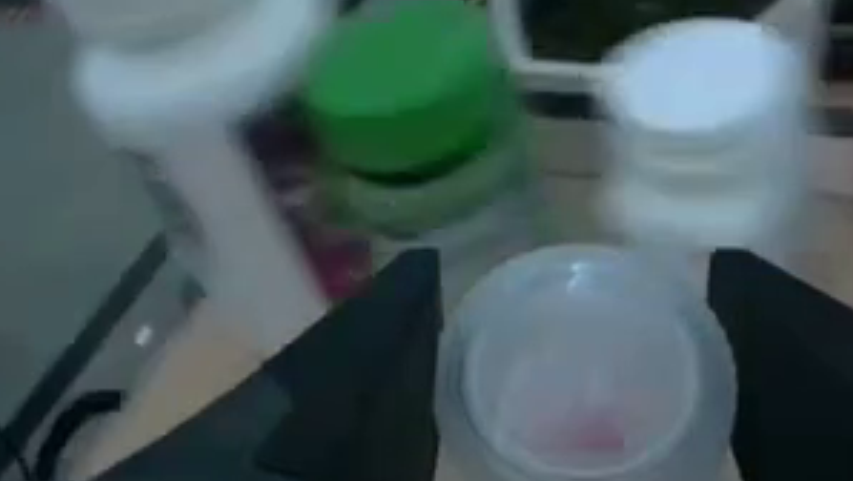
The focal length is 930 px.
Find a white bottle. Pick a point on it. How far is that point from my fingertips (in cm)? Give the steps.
Where the fingertips would meet: pixel (580, 297), depth ≈ 11.0 cm
White bottle: pixel (196, 15), depth ≈ 19.1 cm
Ahead = object depth − fingertip depth = 19.1 − 11.0 = 8.1 cm
Right of the fingertips ≈ -7.2 cm
Down from the fingertips ≈ -4.4 cm
Distance = √(ahead² + right² + down²) = √(8.1² + (-7.2)² + (-4.4)²) = 11.7 cm
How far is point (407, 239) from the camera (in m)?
0.209
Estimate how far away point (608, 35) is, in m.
0.359
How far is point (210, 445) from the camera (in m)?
0.063
